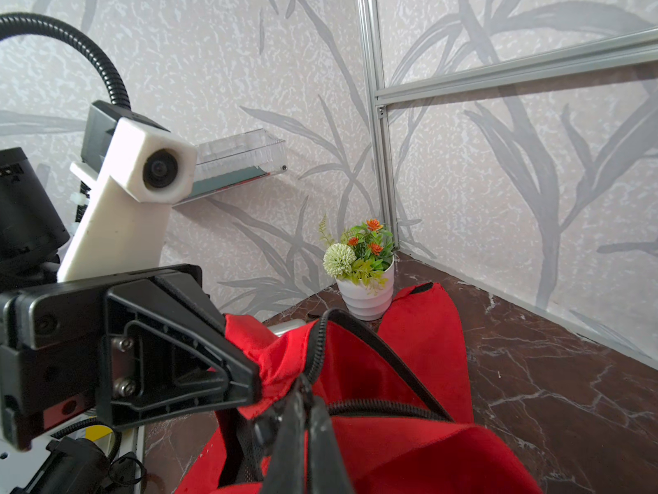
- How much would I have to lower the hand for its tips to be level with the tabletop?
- 335 mm.
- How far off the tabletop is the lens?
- 419 mm.
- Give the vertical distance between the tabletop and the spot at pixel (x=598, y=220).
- 168 mm.
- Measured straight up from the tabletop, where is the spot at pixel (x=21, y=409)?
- 345 mm.
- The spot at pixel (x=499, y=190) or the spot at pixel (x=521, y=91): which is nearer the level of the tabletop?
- The spot at pixel (x=499, y=190).
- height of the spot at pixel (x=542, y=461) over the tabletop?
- 0 mm.
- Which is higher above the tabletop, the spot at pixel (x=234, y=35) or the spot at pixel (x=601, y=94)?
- The spot at pixel (x=234, y=35).
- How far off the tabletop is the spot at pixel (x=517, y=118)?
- 312 mm.
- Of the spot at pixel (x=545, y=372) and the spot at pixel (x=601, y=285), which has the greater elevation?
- The spot at pixel (x=601, y=285).
